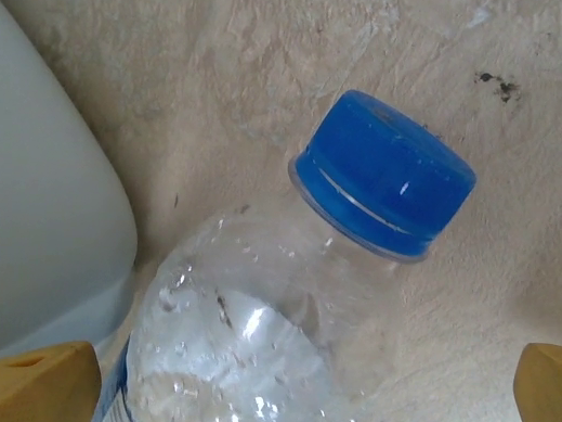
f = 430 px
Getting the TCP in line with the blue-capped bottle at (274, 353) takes 0.6 cm left and 1.3 cm up.
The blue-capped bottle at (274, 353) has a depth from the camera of 8.0 cm.
